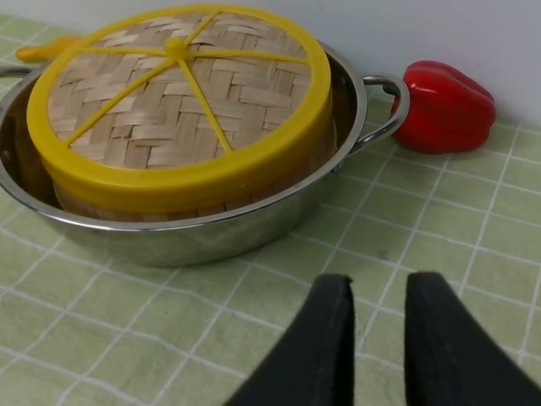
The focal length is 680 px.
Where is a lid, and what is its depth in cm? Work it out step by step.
Pixel: (180, 104)
Endpoints: (30, 131), (329, 87)
Size in the image = √((329 − 30)² + (131 − 87)²) = 302 px
Real size ≈ 21.2 cm
Depth = focal length × real size / size in the image = 680 × 21.2 / 302 = 47.7 cm
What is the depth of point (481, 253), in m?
0.501
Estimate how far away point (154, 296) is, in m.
0.467
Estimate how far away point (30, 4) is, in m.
0.773
